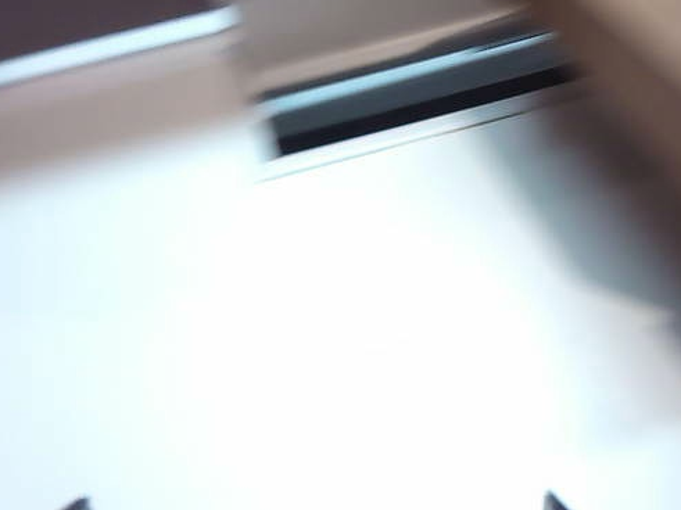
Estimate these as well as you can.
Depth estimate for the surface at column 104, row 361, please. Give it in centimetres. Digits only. 29.8
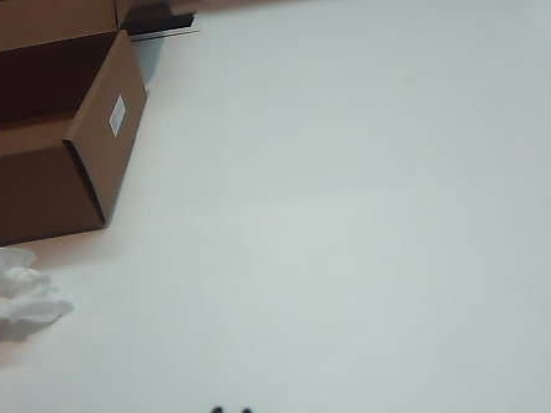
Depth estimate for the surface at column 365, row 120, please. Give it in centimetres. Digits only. 40.1
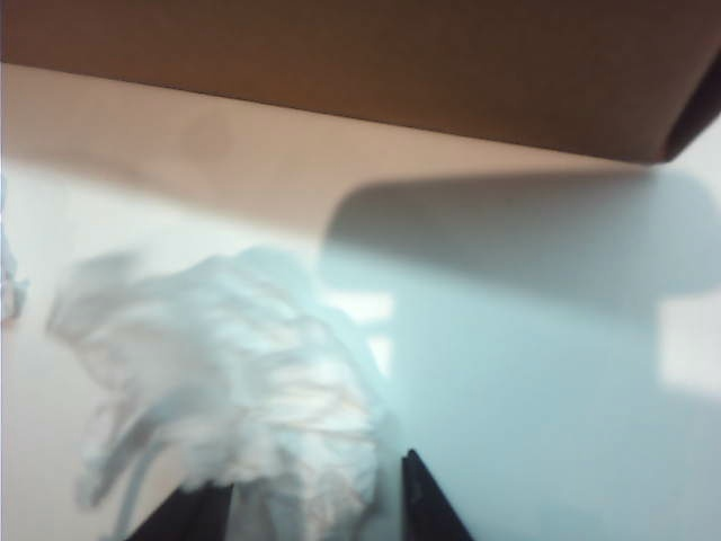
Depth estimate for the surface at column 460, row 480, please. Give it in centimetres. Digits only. 10.6
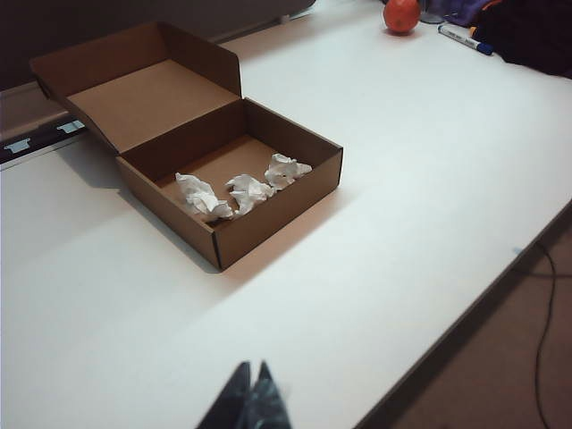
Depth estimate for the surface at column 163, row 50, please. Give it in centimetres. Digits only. 66.6
